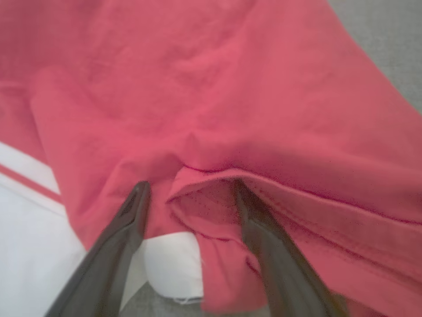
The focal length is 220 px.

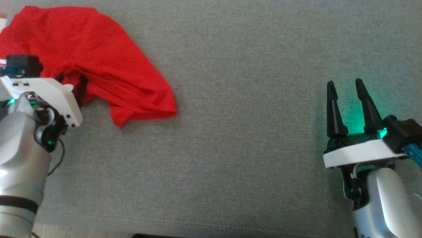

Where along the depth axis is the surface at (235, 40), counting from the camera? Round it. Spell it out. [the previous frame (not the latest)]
Four inches.
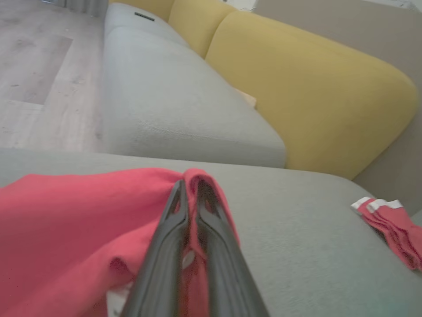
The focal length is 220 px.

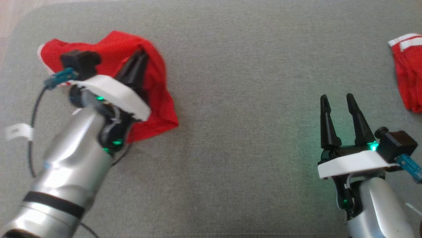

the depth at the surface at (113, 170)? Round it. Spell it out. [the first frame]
Four inches.
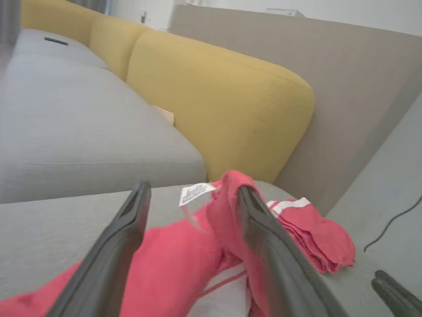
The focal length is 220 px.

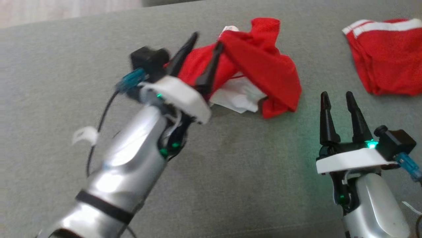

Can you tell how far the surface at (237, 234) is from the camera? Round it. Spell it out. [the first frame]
Three inches.
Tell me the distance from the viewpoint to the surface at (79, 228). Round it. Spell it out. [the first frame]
Three inches.
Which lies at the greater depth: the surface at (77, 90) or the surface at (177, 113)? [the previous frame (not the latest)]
The surface at (177, 113).
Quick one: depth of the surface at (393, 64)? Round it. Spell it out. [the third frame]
Thirty-four inches.
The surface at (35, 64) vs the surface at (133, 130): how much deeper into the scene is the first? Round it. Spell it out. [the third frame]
Twenty-six inches.
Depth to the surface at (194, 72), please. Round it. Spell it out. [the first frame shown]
Four inches.
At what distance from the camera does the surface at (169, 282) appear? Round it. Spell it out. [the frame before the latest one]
Eight inches.
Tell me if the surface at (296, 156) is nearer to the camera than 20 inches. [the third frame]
No.
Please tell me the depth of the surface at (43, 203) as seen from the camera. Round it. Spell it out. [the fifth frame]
Eleven inches.
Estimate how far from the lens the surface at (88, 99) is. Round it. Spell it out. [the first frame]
Four inches.
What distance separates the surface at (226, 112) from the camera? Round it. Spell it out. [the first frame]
Four inches.
